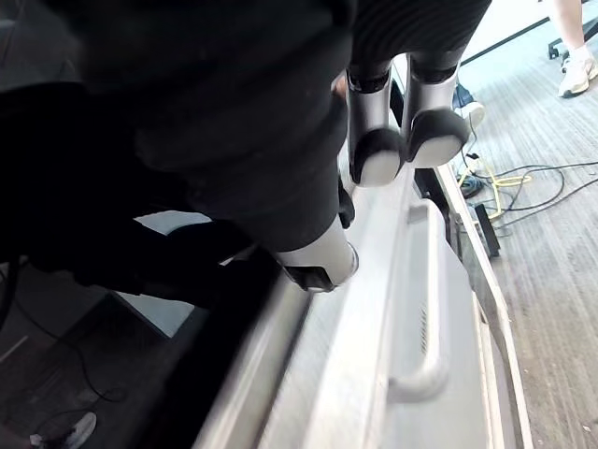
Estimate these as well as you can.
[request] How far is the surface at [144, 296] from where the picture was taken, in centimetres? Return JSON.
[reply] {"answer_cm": 9.5}
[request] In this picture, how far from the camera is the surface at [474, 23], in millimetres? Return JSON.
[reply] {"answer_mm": 62}
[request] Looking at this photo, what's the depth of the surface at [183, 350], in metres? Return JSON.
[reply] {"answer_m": 0.092}
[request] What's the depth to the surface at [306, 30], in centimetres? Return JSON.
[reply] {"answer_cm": 4.7}
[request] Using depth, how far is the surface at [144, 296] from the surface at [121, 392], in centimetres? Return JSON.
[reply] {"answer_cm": 4.4}
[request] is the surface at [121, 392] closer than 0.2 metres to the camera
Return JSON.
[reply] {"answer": true}
